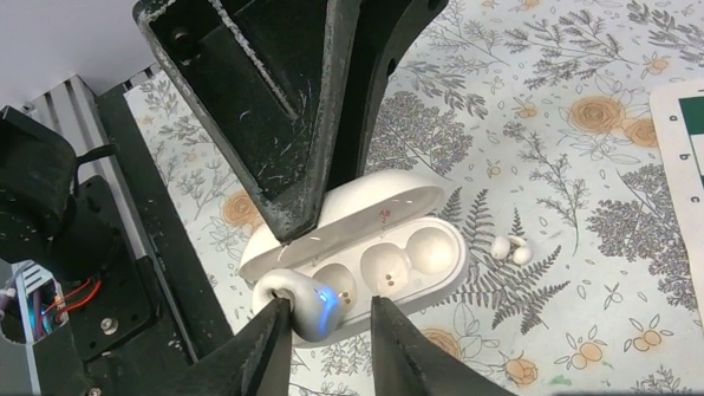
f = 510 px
so is the white charging case at (380, 250) more than 1 cm from the fingertips in a straight line or what? (yes/no)
=> yes
What should the robot do to move the white charging case at (380, 250) to where the earbud at (314, 300) is? Give the distances along the camera's left/right, up/down and forward/back. (in centimeters) Positive means left and up and forward.
=> (+2.0, -1.4, -1.3)
